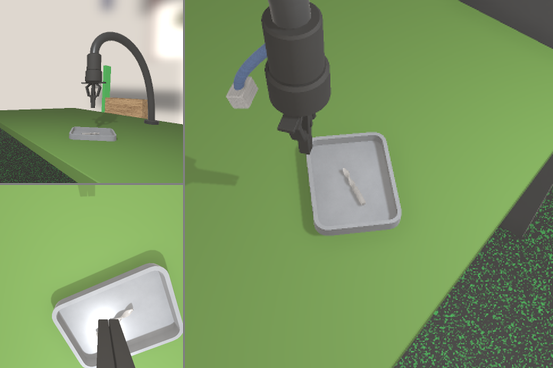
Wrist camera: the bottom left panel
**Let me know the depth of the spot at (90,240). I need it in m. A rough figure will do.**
0.20 metres.

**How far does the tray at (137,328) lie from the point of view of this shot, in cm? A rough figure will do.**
24 centimetres.

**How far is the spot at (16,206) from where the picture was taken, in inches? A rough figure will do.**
7 inches.

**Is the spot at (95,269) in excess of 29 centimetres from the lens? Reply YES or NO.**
NO.

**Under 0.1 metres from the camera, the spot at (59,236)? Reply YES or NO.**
NO.

